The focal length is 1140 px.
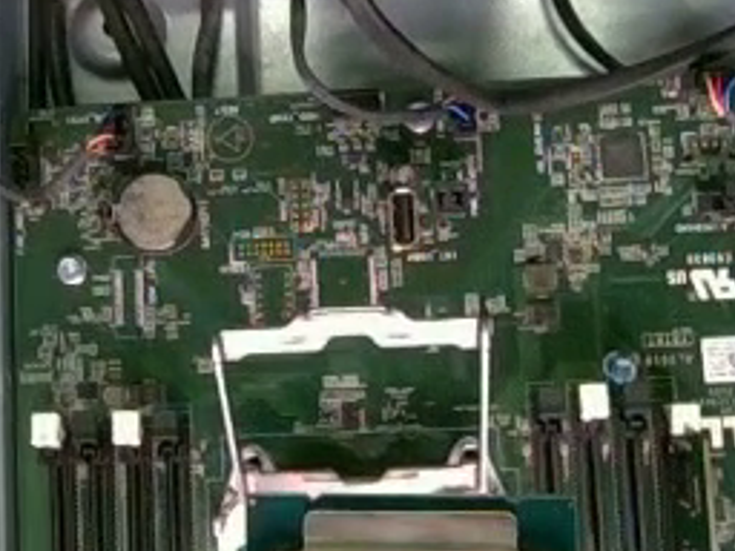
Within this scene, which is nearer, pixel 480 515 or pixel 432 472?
pixel 480 515

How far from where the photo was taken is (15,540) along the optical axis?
29.9cm

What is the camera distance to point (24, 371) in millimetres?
300

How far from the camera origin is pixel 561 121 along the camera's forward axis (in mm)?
299

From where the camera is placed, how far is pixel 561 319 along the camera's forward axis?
299 millimetres

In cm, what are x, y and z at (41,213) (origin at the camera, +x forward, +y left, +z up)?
(29.9, 8.7, 1.7)

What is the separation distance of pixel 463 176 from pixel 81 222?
0.334ft

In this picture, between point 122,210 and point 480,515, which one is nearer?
point 480,515

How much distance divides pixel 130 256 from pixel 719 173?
0.508ft

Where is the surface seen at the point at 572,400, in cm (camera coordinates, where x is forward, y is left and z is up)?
(29.6, -5.1, -3.1)

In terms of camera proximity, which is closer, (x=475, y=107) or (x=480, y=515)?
(x=480, y=515)

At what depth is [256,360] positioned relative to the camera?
30.0cm

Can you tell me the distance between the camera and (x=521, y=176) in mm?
299

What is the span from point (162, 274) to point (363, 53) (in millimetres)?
81

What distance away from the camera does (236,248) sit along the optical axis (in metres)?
0.299

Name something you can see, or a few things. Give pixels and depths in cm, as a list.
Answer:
- cpu cover (351,322): 29.7 cm

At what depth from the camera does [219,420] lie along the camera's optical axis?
0.300 m

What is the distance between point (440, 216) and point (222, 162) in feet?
0.194
